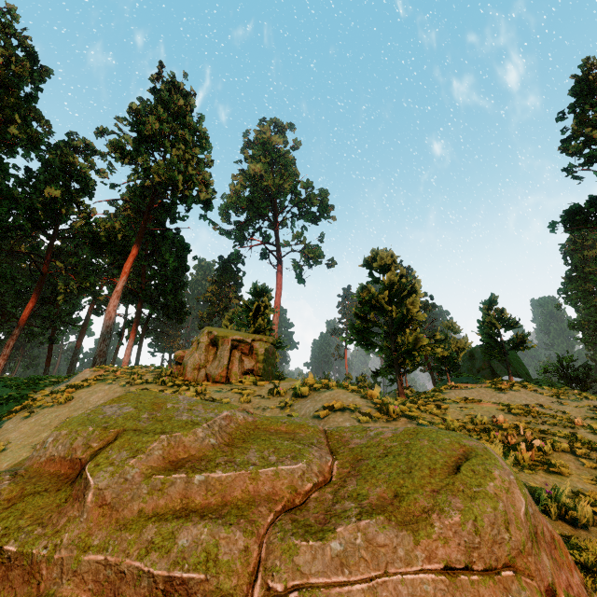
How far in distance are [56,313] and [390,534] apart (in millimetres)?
56247

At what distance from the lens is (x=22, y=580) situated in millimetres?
2113

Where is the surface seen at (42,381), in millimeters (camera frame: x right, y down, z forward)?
(-13511, 4356, 15750)

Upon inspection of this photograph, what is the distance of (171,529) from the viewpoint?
2.20 m

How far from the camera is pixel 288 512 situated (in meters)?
2.32

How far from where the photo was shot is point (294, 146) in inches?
2697

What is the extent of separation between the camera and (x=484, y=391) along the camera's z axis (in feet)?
51.4

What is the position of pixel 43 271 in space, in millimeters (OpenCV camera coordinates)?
(-24278, -2530, 28406)

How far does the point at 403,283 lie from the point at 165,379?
47.4 feet

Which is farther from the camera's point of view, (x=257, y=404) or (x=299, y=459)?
(x=257, y=404)

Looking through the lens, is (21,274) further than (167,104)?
Yes

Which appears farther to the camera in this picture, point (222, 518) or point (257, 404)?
point (257, 404)

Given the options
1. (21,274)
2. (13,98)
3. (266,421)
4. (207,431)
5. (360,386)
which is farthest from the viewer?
(21,274)

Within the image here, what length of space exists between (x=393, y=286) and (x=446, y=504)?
18.1 meters

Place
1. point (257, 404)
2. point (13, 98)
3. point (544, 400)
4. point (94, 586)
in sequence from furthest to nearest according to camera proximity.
point (13, 98) → point (544, 400) → point (257, 404) → point (94, 586)

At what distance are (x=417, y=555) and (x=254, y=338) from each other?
1255cm

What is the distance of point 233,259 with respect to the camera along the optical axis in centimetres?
5841

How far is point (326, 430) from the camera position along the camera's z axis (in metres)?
3.65

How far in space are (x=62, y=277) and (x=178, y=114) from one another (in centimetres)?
3039

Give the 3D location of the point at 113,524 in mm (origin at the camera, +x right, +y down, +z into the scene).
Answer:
(-1413, 1726, 2277)

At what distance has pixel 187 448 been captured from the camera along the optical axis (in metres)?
2.86

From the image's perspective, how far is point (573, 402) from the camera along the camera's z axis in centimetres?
1488

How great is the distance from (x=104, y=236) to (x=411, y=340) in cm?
3091
